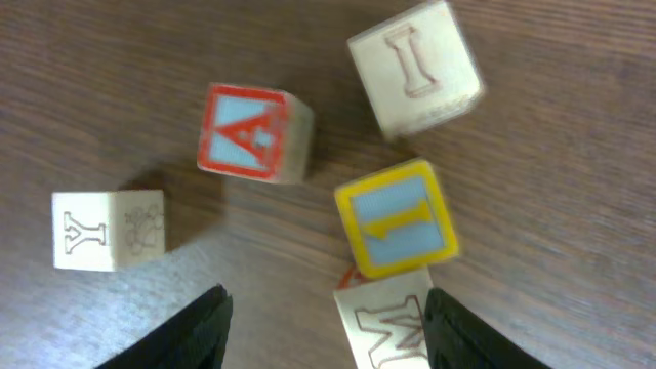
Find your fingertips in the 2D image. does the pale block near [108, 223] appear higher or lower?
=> The pale block near [108, 223] is higher in the 2D image.
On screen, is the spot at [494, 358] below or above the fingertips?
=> The spot at [494, 358] appears below the fingertips in the picture.
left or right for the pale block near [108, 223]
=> Left for the pale block near [108, 223].
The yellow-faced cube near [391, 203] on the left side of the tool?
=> no
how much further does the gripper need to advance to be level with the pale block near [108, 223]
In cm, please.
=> 3.5 centimetres.
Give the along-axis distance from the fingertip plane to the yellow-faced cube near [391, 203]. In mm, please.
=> Estimated 16 millimetres.
